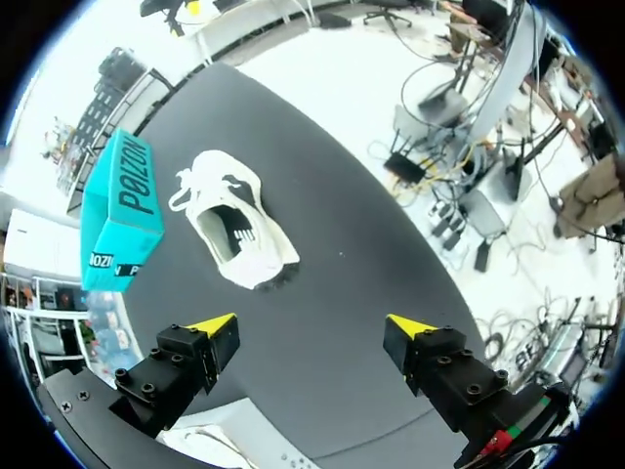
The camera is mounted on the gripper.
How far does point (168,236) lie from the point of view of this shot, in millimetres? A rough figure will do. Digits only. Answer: 383
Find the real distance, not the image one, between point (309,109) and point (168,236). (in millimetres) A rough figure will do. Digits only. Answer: 1339
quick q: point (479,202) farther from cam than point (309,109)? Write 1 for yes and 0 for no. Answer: 0
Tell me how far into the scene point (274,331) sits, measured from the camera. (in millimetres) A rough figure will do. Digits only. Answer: 294
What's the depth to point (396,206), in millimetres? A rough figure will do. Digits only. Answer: 289
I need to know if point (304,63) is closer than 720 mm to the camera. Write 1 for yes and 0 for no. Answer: 0
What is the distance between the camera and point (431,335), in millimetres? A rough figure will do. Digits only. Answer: 65
